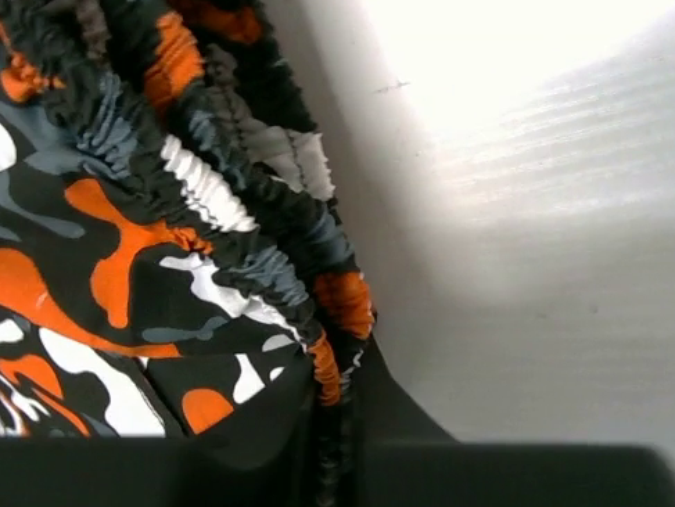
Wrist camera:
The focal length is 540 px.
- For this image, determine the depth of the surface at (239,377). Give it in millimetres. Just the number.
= 159
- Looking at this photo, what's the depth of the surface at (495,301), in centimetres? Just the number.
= 12.5
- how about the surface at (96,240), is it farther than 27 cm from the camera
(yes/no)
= no
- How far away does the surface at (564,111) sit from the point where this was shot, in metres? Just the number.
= 0.099
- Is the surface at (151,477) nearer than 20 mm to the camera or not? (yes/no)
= no
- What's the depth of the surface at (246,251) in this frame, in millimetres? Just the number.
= 110
